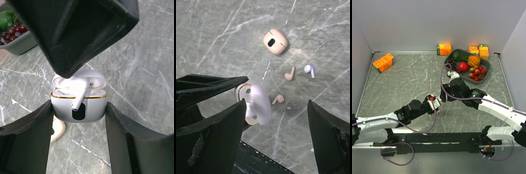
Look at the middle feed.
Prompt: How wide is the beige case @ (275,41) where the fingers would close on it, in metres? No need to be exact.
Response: 0.05 m

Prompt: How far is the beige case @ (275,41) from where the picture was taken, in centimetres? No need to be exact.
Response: 30 cm

